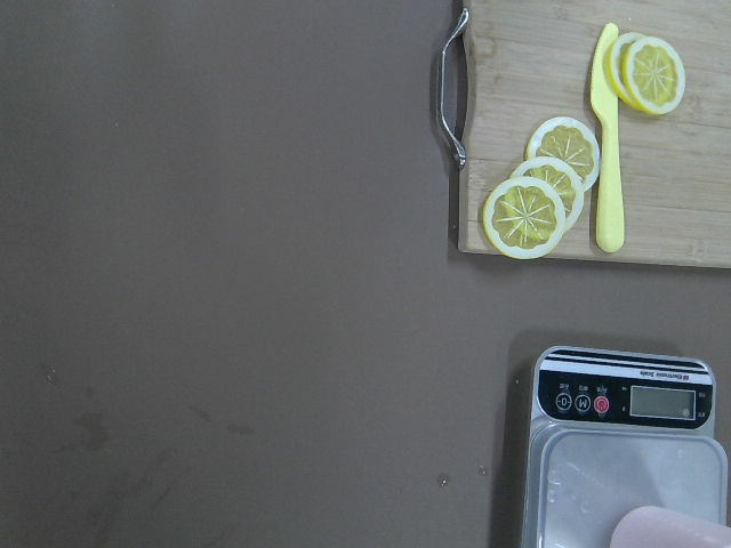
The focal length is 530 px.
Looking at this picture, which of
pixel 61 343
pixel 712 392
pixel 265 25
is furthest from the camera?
pixel 712 392

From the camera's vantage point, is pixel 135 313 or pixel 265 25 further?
pixel 265 25

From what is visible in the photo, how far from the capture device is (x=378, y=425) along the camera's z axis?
0.36 meters

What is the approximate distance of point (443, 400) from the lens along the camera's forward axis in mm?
374

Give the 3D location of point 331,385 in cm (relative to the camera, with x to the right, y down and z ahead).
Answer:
(-2.3, 7.3, 36.0)

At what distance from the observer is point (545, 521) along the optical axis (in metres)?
0.34

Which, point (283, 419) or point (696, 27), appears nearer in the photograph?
point (283, 419)

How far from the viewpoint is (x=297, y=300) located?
35.9cm

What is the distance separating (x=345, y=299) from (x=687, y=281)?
10.72 inches

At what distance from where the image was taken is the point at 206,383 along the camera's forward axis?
345mm

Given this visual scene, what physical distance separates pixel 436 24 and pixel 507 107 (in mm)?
82

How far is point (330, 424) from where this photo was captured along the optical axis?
1.174 feet

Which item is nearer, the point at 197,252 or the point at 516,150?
the point at 197,252

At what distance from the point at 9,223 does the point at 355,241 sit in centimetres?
21.8

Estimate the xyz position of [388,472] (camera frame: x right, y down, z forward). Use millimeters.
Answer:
(16, 133, 363)

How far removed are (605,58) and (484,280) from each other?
18.6 centimetres

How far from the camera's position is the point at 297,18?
0.37 metres

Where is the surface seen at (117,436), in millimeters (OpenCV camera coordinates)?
(-156, 100, 332)

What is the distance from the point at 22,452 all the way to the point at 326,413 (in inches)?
7.35

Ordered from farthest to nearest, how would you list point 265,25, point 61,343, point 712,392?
point 712,392, point 265,25, point 61,343

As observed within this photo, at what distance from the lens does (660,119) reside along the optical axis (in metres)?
0.40

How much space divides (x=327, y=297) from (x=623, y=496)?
0.24m

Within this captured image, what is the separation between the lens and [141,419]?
33.6 centimetres
